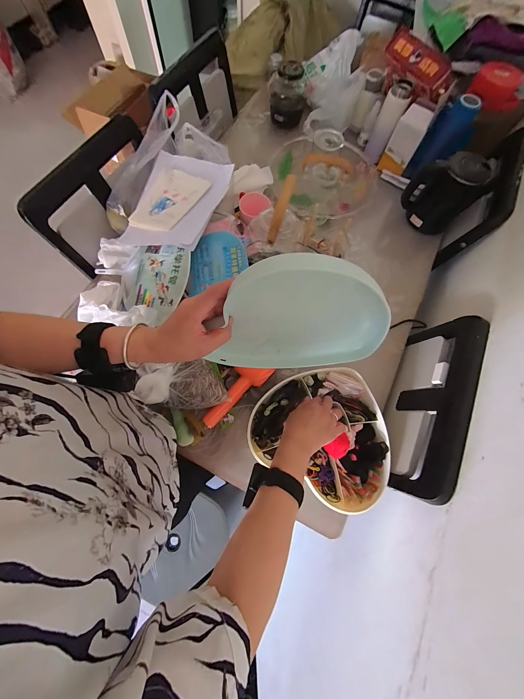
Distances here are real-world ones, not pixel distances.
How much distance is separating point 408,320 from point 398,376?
0.514 feet

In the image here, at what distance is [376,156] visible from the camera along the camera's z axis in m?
0.892

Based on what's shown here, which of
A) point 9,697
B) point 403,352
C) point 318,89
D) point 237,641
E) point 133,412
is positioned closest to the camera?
point 9,697

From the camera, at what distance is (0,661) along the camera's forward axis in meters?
0.132

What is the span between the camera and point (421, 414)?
1.735ft

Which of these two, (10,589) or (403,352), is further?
(403,352)

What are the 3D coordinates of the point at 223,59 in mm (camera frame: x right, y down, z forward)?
(-130, -991, 884)

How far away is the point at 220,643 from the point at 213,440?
0.353 metres

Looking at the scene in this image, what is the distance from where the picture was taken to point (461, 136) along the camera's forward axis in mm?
738

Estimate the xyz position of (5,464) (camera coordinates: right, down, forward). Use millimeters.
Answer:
(-174, 78, 175)

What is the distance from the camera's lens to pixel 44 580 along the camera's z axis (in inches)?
6.33

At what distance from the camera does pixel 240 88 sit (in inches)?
46.31

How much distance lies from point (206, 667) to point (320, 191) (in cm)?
95.6

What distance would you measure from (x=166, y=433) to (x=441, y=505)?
0.471 metres

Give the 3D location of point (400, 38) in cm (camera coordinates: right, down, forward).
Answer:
(38.4, -86.1, 71.4)

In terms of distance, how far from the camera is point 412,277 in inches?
32.35

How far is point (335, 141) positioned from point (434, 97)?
26.6 cm

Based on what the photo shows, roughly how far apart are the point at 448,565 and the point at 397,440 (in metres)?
0.211

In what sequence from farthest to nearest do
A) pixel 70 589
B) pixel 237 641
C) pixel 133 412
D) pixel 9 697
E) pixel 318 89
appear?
pixel 318 89 → pixel 133 412 → pixel 237 641 → pixel 70 589 → pixel 9 697

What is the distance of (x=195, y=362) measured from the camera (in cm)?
53.4

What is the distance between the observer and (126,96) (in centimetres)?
105.5

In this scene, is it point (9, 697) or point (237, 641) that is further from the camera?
point (237, 641)

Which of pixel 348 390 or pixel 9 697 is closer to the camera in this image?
pixel 9 697
